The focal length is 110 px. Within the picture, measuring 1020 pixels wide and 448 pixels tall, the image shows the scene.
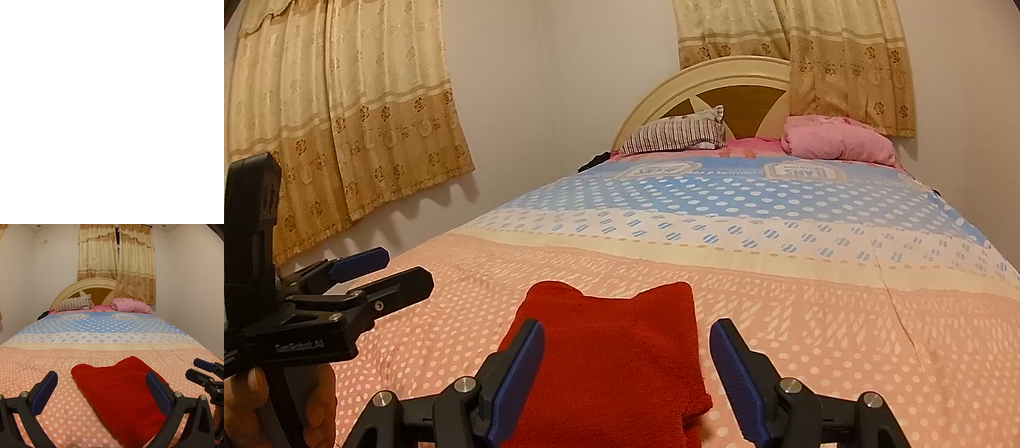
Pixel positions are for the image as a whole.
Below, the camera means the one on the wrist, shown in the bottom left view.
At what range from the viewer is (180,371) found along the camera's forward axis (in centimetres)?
32.9

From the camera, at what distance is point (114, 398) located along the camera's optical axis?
7.50 inches

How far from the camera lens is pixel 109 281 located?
167.7cm

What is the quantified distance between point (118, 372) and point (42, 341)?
46.9cm

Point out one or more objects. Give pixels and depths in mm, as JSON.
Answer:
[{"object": "striped pillow", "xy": [74, 304], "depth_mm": 1496}, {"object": "folded red knit garment", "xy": [120, 393], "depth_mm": 204}, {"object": "bed", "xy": [17, 379], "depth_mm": 223}]

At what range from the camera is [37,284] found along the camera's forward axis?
149.7 centimetres

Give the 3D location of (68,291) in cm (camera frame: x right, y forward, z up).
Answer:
(-75.3, 165.0, 80.2)

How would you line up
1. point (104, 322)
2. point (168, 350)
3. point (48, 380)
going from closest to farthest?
point (48, 380)
point (168, 350)
point (104, 322)

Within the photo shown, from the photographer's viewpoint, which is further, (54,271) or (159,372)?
(54,271)

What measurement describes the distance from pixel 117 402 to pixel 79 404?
0.100 m

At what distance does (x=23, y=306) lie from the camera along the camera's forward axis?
4.497 ft

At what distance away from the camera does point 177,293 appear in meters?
1.694

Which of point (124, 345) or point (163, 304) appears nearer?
point (124, 345)

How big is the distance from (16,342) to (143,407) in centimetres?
73.9

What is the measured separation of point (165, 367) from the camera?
35.6cm

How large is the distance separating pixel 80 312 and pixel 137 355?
1096 mm

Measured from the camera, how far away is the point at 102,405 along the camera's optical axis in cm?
18.0

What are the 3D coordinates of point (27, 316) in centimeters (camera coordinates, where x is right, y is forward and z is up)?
(-160.7, 151.8, 40.5)
